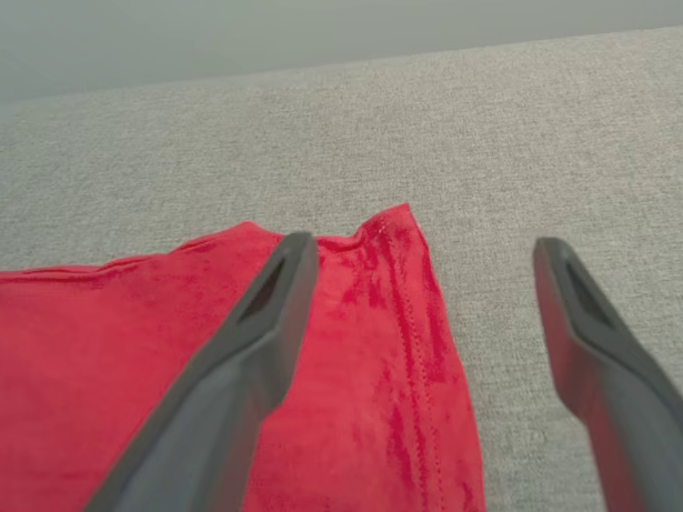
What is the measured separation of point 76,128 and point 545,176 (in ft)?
0.919

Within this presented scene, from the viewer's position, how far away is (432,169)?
25.3 centimetres

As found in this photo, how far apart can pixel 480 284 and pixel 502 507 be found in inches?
3.01

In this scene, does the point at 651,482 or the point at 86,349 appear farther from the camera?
the point at 86,349

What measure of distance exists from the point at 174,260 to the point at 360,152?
104 millimetres

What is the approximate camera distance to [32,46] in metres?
0.622

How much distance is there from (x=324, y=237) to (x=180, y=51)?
47.7 cm

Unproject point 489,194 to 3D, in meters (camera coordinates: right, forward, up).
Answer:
(0.065, 0.234, 0.027)

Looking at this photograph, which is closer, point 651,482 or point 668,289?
point 651,482

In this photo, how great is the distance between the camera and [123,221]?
26.1 cm

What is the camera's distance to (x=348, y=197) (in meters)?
0.247

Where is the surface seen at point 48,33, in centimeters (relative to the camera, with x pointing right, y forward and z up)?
(-32.1, 60.7, 24.4)

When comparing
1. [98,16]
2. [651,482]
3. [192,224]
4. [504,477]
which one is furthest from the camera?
[98,16]

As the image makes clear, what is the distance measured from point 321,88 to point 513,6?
1.023 feet

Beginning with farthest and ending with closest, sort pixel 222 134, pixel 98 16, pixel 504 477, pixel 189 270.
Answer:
pixel 98 16, pixel 222 134, pixel 189 270, pixel 504 477

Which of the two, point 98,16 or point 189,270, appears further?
point 98,16

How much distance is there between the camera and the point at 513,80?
308 millimetres

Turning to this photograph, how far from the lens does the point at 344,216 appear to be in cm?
23.9

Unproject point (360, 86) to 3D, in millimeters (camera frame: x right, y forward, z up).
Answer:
(12, 336, 107)

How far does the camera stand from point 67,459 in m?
0.182

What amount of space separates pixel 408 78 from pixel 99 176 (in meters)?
0.185

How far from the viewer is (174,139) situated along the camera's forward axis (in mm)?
312

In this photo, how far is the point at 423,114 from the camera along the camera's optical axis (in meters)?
0.290
